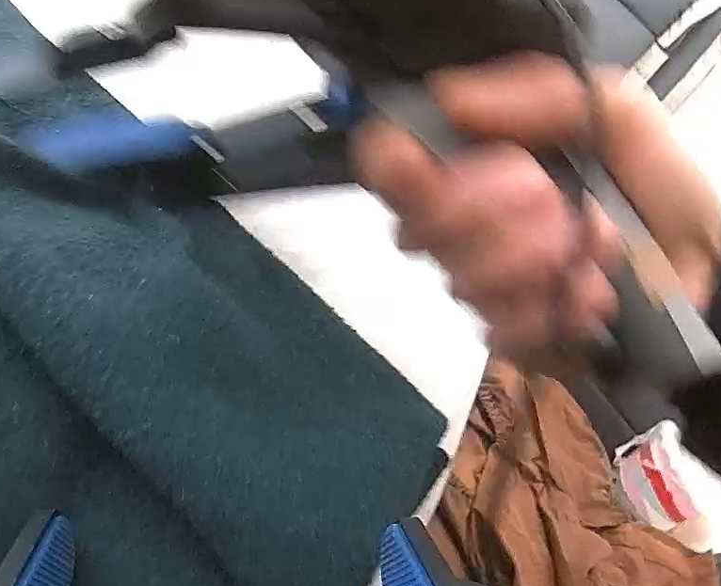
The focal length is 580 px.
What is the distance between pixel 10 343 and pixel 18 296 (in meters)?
0.012

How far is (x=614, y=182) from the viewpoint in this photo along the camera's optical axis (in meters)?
0.136

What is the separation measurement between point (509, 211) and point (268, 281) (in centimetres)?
8.5

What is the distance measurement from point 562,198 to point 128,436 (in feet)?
0.377

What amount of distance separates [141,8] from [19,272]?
0.086 meters

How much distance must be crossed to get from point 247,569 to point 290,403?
4.8cm

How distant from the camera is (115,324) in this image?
123 mm

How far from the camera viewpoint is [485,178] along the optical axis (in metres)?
0.129

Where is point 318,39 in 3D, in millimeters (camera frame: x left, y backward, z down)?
(9, -154, -74)

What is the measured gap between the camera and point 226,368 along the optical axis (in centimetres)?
14.0

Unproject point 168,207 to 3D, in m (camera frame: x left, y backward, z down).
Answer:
(0.061, -0.176, -0.029)

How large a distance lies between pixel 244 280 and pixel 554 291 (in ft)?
0.307

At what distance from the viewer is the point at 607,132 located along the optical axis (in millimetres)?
134

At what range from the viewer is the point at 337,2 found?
14.6 centimetres

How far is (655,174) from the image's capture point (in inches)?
5.20

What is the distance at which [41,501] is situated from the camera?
0.332 ft

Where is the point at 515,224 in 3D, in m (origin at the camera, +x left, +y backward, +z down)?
(-0.037, -0.131, -0.017)

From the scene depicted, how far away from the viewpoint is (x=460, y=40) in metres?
0.148
